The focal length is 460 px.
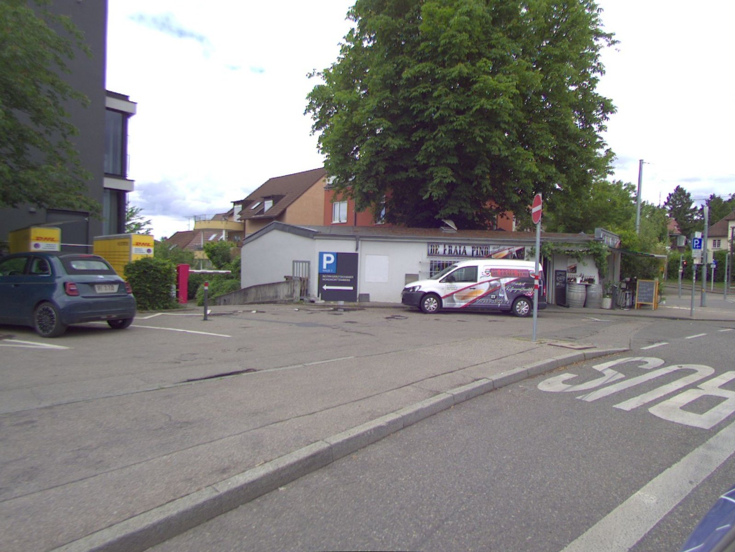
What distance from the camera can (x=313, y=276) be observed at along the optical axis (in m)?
17.4

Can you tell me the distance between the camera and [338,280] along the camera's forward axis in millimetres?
17347

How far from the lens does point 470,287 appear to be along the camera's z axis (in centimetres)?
1471

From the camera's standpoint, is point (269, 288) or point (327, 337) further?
point (269, 288)

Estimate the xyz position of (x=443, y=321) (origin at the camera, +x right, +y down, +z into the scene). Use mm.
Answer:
(2095, 1184, 12446)

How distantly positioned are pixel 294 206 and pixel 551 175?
22.8m

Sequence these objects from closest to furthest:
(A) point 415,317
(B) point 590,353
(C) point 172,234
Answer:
(B) point 590,353
(A) point 415,317
(C) point 172,234

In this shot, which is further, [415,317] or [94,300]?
[415,317]

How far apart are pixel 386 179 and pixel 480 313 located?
7.34m

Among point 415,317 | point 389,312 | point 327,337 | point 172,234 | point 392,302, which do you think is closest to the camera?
point 327,337

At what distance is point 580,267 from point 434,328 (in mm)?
10919

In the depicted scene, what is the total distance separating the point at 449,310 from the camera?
15.8 m

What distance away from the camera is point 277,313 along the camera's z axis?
12980 millimetres

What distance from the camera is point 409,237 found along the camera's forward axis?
1731cm

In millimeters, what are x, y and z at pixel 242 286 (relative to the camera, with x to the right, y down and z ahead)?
(-5967, 485, 21775)

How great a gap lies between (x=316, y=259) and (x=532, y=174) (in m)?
9.70

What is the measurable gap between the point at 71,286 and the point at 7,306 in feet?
4.82

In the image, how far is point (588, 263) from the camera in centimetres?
1817

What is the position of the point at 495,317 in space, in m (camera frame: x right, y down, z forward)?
(3.94, 1.21, 13.95)

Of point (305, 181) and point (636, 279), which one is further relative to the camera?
point (305, 181)

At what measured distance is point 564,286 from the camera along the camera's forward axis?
1881 centimetres

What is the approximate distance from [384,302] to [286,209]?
23.4 meters

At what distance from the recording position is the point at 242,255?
21.7 m
